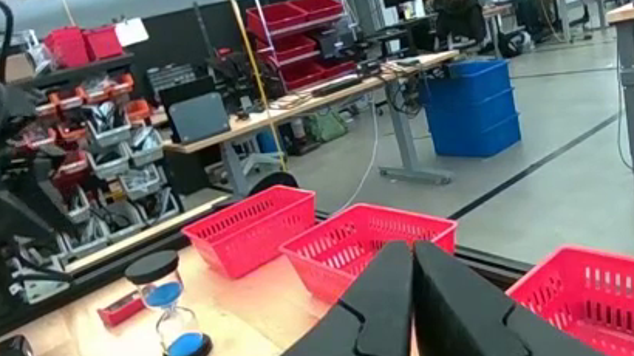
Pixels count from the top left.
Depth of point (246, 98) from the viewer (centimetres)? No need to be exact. Around 282 cm
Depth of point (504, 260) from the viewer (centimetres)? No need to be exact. Around 42 cm
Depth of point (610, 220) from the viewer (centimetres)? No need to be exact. Around 195 cm
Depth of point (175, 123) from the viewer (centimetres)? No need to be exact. Around 218 cm
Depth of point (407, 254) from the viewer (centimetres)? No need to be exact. Around 10 cm
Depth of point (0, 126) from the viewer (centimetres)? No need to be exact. Around 47 cm
